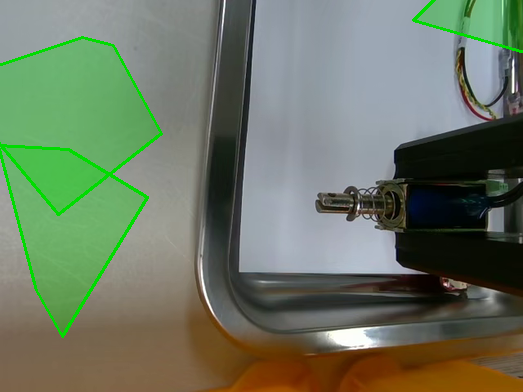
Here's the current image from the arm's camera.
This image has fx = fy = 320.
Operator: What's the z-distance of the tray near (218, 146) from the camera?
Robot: 116 mm
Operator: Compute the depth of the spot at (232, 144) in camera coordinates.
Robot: 118 mm
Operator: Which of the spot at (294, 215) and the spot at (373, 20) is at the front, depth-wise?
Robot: the spot at (294, 215)
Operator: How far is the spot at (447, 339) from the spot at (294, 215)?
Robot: 103 mm
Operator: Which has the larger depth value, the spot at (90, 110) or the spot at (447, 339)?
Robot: the spot at (447, 339)
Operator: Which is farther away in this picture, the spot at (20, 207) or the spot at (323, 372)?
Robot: the spot at (323, 372)
